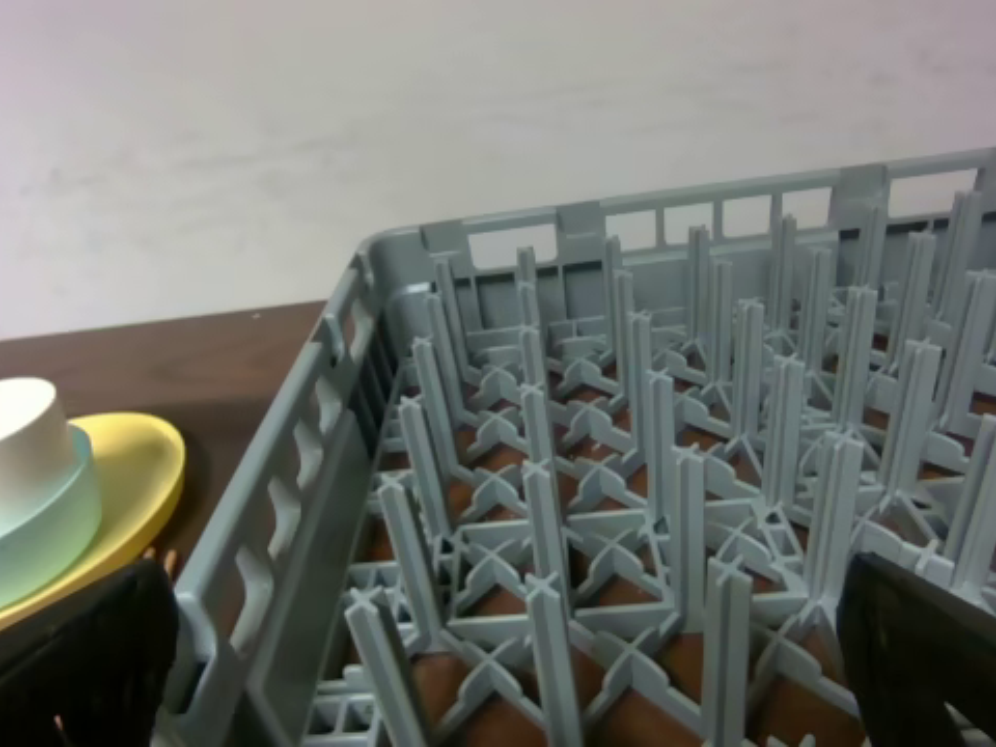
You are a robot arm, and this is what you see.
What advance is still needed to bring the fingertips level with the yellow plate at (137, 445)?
roughly 0.305 meters
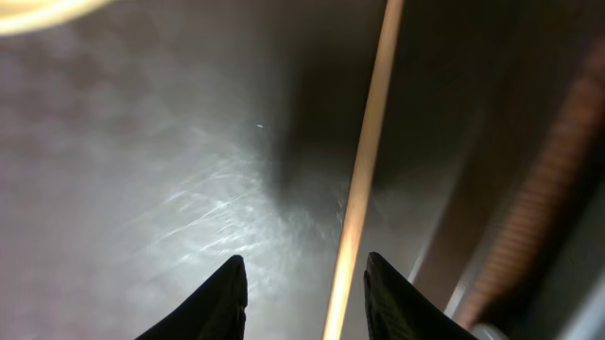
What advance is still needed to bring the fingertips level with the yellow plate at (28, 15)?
roughly 0.041 meters
